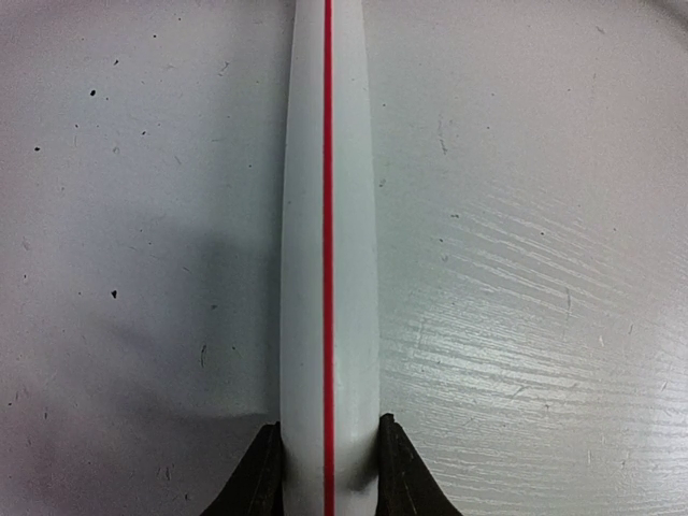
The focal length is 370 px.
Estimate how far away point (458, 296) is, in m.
0.11
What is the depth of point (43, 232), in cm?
11.2
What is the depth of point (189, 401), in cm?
9.9
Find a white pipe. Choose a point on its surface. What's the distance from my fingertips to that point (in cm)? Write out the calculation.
Where the fingertips would meet: at (335, 436), depth ~ 9.4 cm
White pipe: at (304, 416), depth ~ 8.4 cm
Ahead = object depth - fingertip depth = 8.4 - 9.4 = -1.0 cm
Right of the fingertips ~ -0.8 cm
Down from the fingertips ~ -1.1 cm
Straight-line distance = sqrt(ahead**2 + right**2 + down**2) = sqrt((-1.0)**2 + (-0.8)**2 + (-1.1)**2) = 1.7 cm
